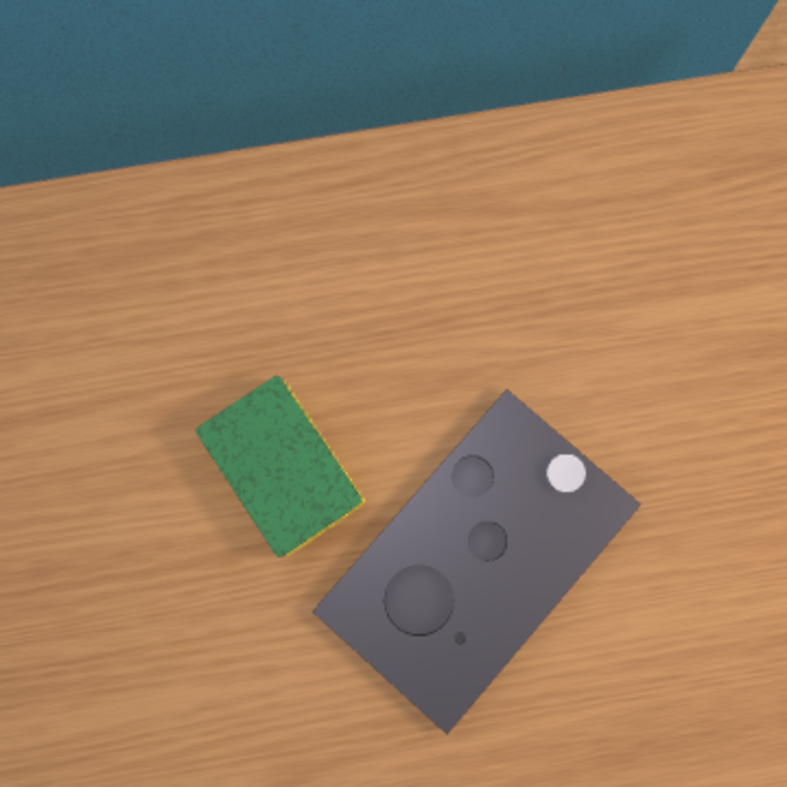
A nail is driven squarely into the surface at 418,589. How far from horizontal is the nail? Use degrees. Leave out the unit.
90
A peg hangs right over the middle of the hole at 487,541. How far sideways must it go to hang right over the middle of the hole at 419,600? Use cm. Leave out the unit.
5.8
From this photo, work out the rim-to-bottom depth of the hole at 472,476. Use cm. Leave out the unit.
1.1
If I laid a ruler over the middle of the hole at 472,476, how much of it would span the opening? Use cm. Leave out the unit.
2.8
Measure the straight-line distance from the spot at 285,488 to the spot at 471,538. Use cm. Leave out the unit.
12.7
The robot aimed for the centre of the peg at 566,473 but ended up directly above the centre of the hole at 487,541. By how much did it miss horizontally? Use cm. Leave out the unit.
6.7
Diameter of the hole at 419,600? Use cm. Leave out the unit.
4.5
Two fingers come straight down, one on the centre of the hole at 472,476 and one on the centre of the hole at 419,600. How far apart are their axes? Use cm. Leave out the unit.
8.7
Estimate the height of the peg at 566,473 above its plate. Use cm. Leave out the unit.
1.0
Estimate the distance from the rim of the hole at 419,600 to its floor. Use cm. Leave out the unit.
1.3
